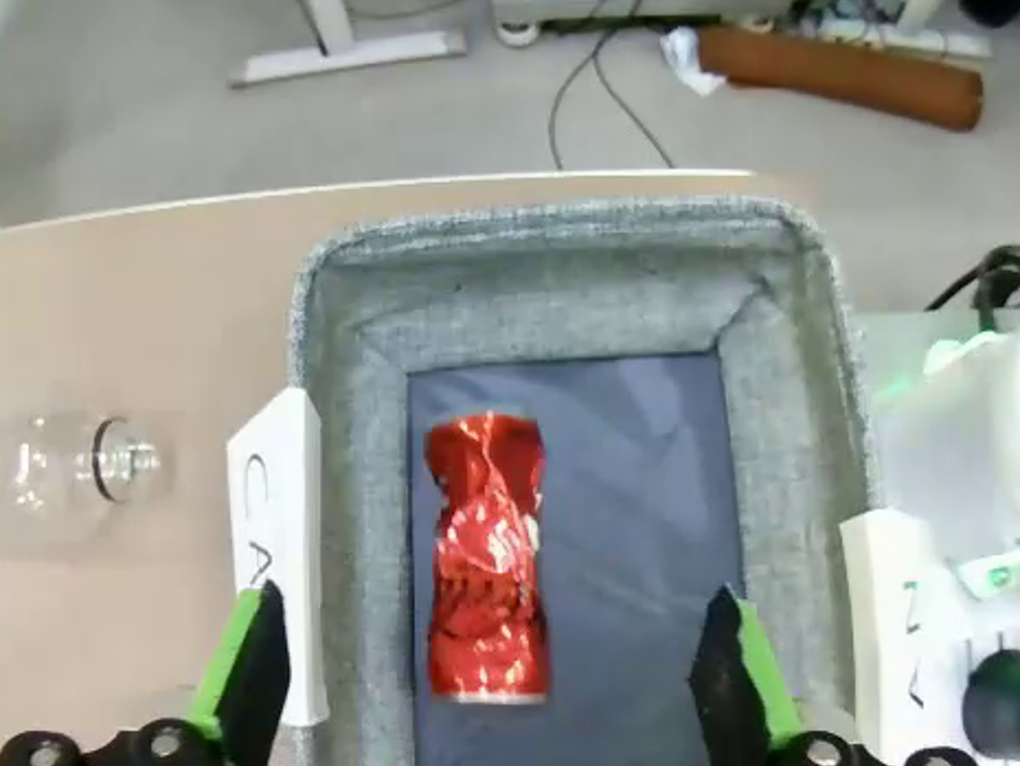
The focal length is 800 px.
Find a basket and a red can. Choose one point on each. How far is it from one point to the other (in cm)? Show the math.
Basket: at (562, 249), depth ≈ 33.3 cm
Red can: at (488, 547), depth ≈ 32.8 cm
Offset in the image plane ≈ 13.1 cm
Depth offset = 33.3 - 32.8 = 0.5 cm
Total distance = sqrt(offset in the image plane^2 + depth offset^2) = sqrt(13.1^2 + 0.5^2) = 13.1 cm
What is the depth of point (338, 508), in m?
0.35
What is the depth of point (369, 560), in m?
0.36
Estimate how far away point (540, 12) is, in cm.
140.1
